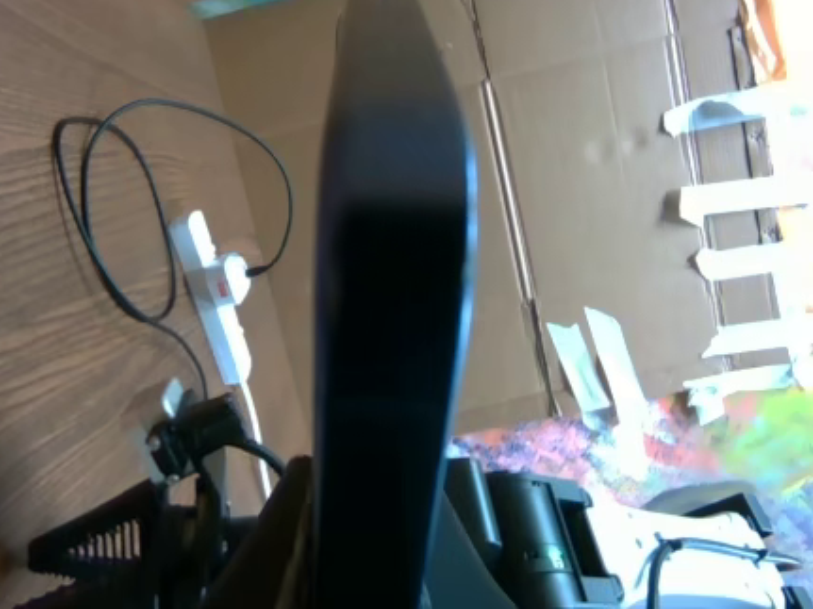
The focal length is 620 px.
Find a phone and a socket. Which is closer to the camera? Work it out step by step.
Phone: at (389, 253), depth ≈ 4.7 cm
Socket: at (210, 283), depth ≈ 66.9 cm
Comparison: 4.7 < 66.9
Closer to the camera: phone
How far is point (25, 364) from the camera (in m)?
0.368
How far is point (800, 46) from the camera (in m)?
0.978
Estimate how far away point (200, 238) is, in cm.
68.1
